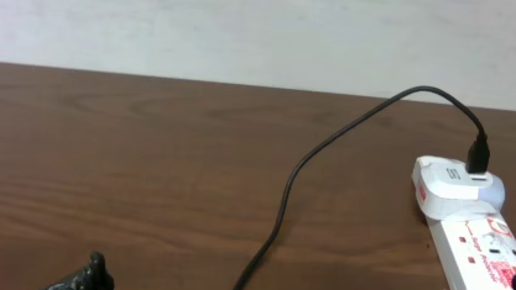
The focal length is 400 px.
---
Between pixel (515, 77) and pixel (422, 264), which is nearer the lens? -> pixel (422, 264)
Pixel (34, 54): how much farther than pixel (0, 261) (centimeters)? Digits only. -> 32.2
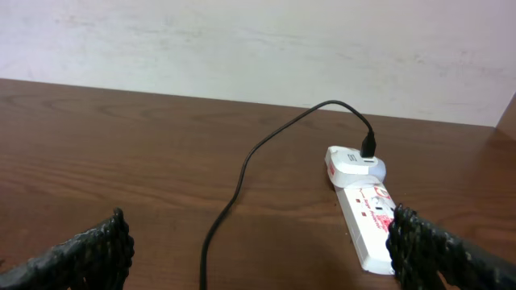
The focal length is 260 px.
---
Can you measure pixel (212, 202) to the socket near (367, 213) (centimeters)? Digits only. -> 18.8
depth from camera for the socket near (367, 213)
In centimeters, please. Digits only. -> 30.5
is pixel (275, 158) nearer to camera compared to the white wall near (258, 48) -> Yes
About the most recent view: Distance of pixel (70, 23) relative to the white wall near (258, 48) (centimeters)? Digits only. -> 39.3
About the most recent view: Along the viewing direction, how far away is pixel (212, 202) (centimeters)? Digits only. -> 33.4
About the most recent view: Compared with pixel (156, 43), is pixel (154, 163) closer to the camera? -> Yes
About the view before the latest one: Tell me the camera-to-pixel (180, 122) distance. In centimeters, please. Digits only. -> 51.6
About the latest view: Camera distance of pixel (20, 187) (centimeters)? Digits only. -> 33.3
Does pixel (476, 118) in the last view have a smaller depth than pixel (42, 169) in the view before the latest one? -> No
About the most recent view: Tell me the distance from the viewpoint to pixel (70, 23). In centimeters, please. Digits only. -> 53.8
